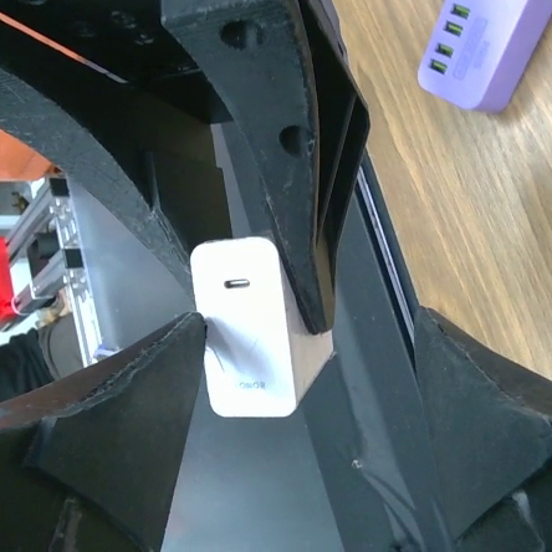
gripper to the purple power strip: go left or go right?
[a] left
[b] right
b

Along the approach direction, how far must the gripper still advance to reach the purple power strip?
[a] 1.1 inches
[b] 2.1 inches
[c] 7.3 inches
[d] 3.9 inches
c

